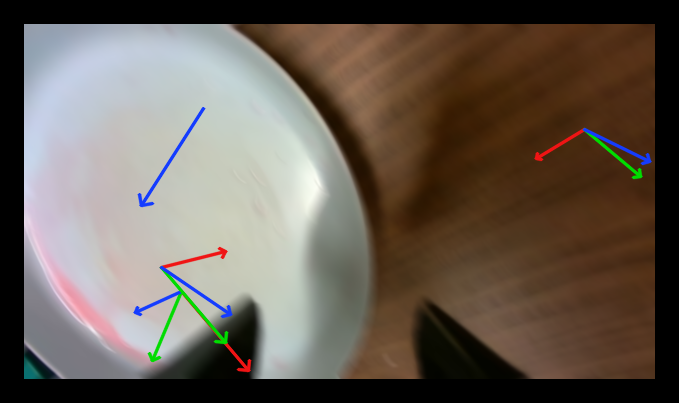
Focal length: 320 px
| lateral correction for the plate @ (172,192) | left |
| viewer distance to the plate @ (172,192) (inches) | 5.3 |
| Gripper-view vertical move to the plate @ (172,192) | up |
